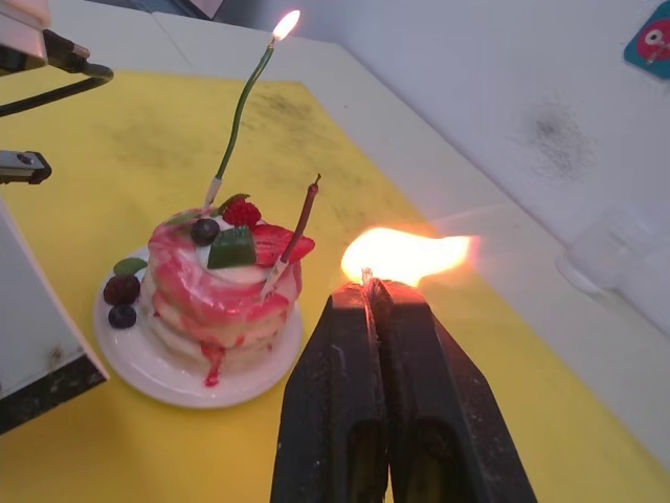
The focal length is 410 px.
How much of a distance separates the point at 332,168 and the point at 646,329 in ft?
1.493

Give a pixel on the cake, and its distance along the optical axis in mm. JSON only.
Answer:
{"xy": [223, 283], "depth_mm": 202}

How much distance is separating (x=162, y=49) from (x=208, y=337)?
47.3 cm

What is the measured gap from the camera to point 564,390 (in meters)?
0.361

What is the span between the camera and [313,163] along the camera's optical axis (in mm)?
462

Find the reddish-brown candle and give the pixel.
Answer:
[306,212]

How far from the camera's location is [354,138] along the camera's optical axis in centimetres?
57.0

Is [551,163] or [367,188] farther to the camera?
[551,163]

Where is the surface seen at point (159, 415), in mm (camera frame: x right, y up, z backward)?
(-92, -86, -215)

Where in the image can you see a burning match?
(366, 277)

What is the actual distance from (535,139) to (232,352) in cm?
58.5

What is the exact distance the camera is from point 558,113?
0.593m

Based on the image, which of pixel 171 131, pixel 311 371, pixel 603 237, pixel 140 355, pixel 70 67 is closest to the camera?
pixel 311 371

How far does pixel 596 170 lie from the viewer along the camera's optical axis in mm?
568

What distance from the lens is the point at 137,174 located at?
0.338 m

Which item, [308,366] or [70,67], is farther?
[70,67]

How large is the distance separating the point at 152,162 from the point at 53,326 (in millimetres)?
257

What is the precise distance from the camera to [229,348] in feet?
0.712

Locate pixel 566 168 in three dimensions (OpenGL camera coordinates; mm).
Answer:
(342, 123, -595)

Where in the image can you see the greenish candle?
(239, 114)

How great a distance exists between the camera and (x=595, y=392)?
0.393 m
